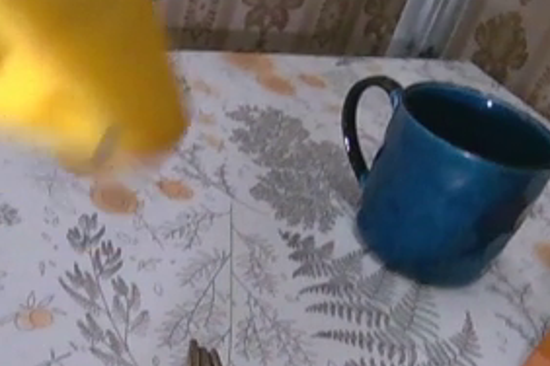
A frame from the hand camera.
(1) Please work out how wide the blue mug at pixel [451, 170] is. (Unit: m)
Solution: I'd put it at 0.117m.
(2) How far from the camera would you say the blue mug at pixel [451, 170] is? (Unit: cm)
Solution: 37.7cm or so.
